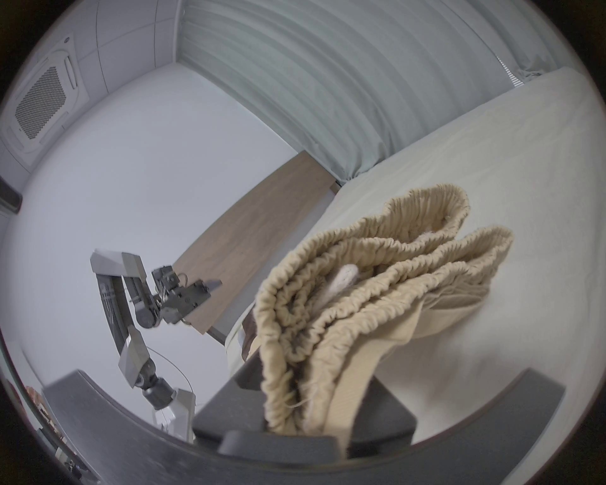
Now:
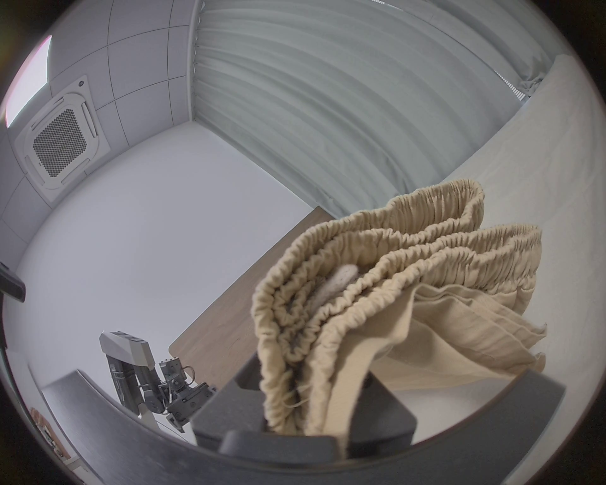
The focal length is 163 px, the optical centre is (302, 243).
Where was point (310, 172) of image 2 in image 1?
[298, 115]
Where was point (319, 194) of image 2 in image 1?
[306, 138]
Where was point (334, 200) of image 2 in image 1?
[320, 146]
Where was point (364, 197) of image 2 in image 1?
[350, 144]
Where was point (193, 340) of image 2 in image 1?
[179, 274]
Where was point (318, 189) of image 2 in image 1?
[305, 132]
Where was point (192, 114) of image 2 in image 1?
[176, 56]
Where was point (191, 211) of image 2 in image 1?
[175, 150]
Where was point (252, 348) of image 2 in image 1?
[236, 279]
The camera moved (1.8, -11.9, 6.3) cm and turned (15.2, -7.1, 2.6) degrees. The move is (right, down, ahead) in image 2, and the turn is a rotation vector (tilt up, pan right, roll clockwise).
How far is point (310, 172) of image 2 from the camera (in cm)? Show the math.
Same point in image 1: (298, 115)
Lens distortion: too large to triangulate
Estimated depth ≈ 125.0 cm
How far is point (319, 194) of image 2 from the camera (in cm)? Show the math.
Same point in image 1: (306, 138)
Lens distortion: too large to triangulate
Estimated depth ≈ 132.4 cm
